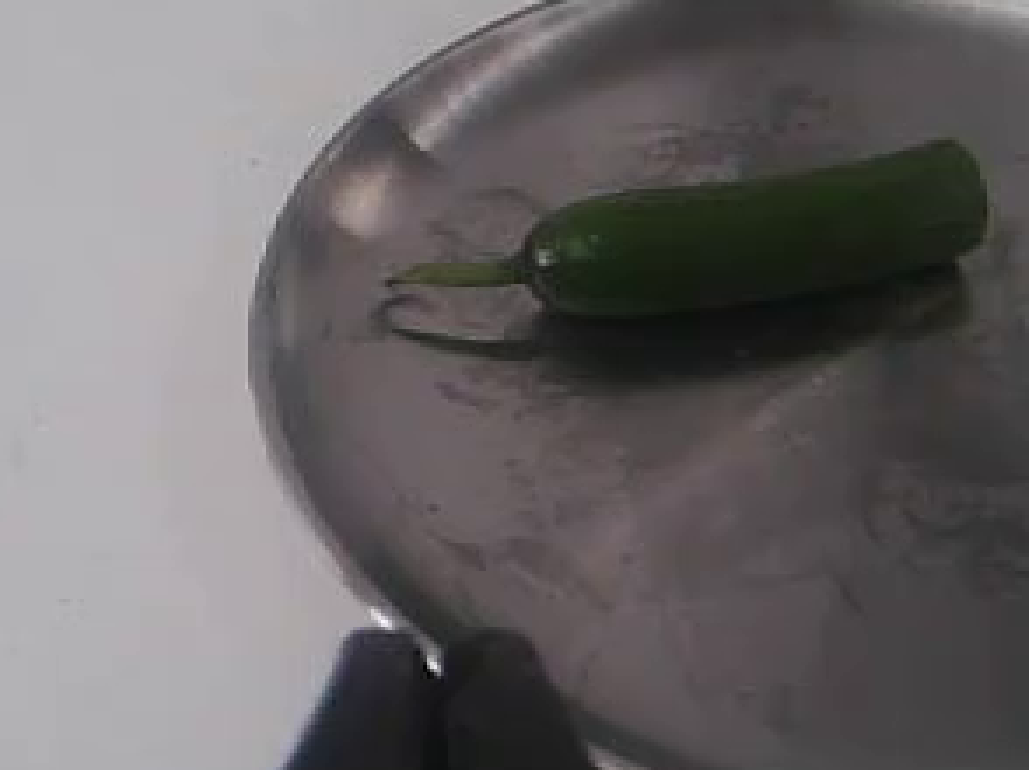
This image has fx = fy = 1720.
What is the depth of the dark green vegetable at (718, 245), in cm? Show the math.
Physical size ≈ 12.9 cm
Edge pixels: (388, 299), (985, 203)
Size in the image = √((985 - 388)² + (299 - 203)²) = 605 px
Depth = focal length · physical size / size in the image = 1720 · 12.9 / 605 = 36.7 cm
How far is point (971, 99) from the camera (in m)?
0.41
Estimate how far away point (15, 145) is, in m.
0.43
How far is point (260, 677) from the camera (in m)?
0.30
